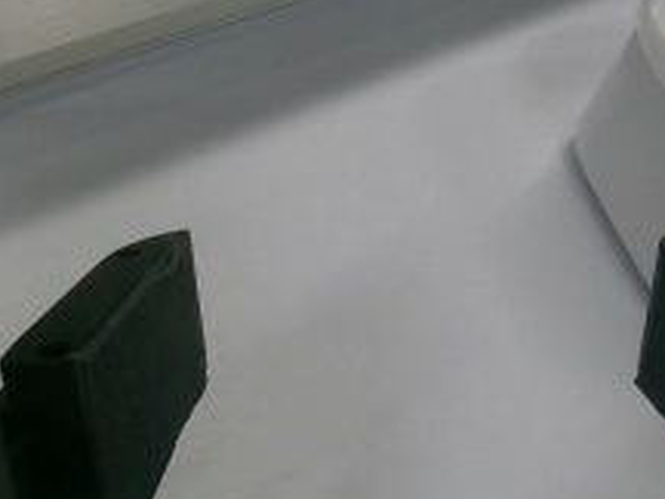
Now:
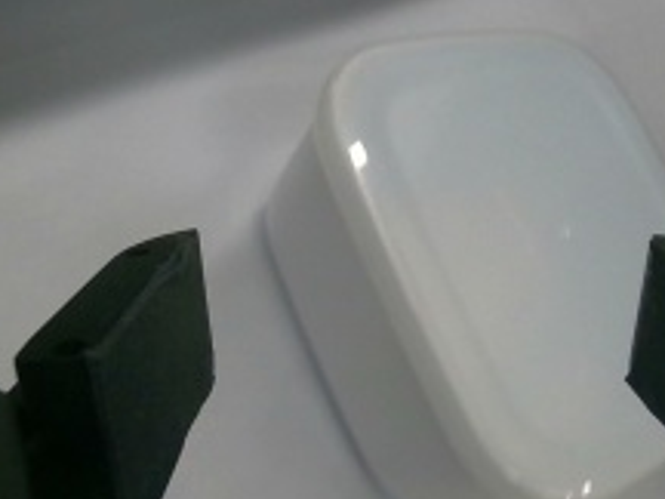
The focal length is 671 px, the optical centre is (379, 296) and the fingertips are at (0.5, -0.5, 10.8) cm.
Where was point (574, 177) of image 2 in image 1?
out of view
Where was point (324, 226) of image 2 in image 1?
[646, 120]
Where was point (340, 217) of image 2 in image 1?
out of view
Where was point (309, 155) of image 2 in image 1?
[631, 57]
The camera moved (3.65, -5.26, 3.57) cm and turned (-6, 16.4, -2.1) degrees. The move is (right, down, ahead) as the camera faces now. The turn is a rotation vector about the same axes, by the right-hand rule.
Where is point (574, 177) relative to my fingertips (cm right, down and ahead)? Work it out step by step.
Same point in image 1: out of view, so can't triangulate
Depth by eye ≈ 18.6 cm
Right of the camera = (x - centre x) × depth / focal length = (574 - 379) × 18.6 / 671 = 5.4 cm
Down from the camera = (y - centre y) × depth / focal length = (177 - 296) × 18.6 / 671 = -3.3 cm
From the fingertips = (right, down, depth) - fingertips = (5.4, -3.3, 18.6) - (0.5, -0.5, 10.8) = (4.9, -2.8, 7.8) cm
If I closed now, would that point be between the fingertips? no
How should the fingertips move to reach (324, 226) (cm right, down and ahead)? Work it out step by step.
Same point in image 1: (646, 120)
Lens distortion: small
With the camera's turn undone = (646, 120) rotated by (6, -16.4, 2.1) degrees = (453, 64)
Disparity in y = 64 - 226 = -162 px
Pixels from centre = 64 - 296 = -232 px
Depth = (focal length × move down - pixels from centre × move ahead) / disparity = (671 × (-5.26) - (-232) × 3.57) / (-162) = (-3529.46 - (-828.24)) / (-162) = -2701.22 / (-162) = 16.7 cm
Right of the camera = (x - centre x) × depth / focal length = (324 - 379) × 16.7 / 671 = -1.4 cm
Down from the camera = (y - centre y) × depth / focal length = (226 - 296) × 16.7 / 671 = -1.7 cm
From the fingertips = (right, down, depth) - fingertips = (-1.4, -1.7, 16.7) - (0.5, -0.5, 10.8) = (-1.9, -1.2, 5.9) cm
If I closed now, would that point be between the fingertips? no
